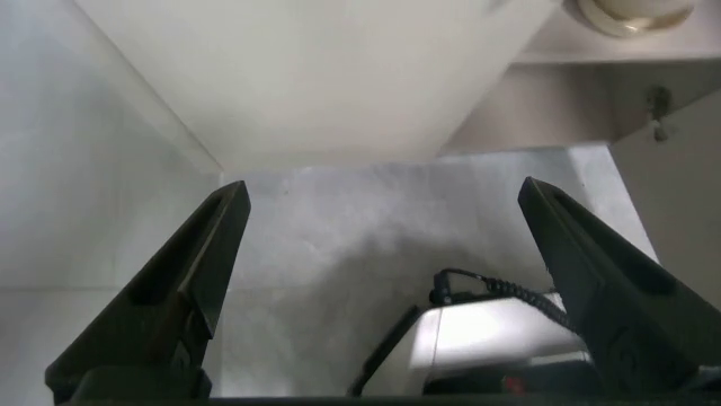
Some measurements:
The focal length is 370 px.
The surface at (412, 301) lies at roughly 78.8 cm from the camera.
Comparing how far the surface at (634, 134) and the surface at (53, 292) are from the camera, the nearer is the surface at (53, 292).
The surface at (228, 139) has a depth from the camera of 53.8 cm.
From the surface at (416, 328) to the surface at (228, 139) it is 39.1 cm.
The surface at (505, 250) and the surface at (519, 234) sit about 5.5 cm from each other.
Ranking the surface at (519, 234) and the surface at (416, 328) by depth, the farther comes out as the surface at (519, 234).
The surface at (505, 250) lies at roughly 83.2 cm from the camera.
